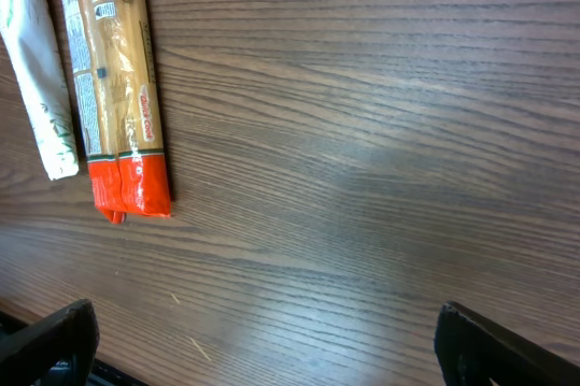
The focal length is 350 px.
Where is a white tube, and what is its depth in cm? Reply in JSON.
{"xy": [23, 17], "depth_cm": 32.6}
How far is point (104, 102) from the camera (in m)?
0.32
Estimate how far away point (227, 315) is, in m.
0.35
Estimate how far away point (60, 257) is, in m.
0.42
